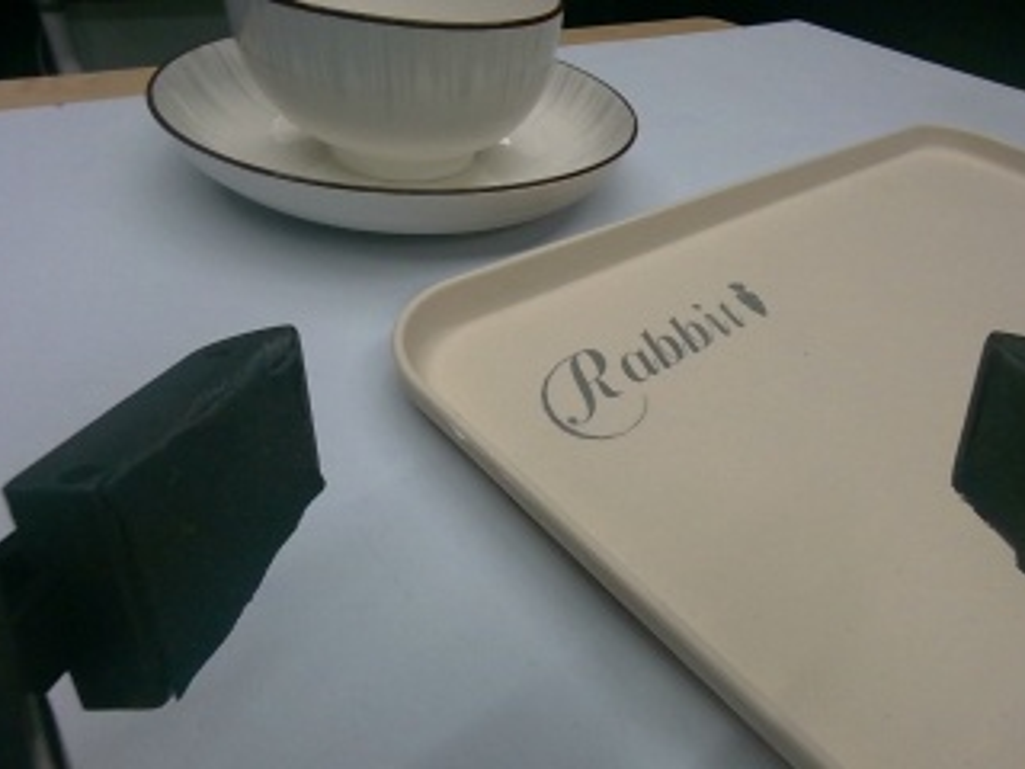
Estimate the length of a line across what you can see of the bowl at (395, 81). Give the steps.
True size: about 9.2 cm
Opposite edges: (264, 89), (542, 89)
Size in the image = 542 - 264 = 278 px
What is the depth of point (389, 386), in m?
0.179
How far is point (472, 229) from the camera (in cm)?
22.7
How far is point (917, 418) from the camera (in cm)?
19.6
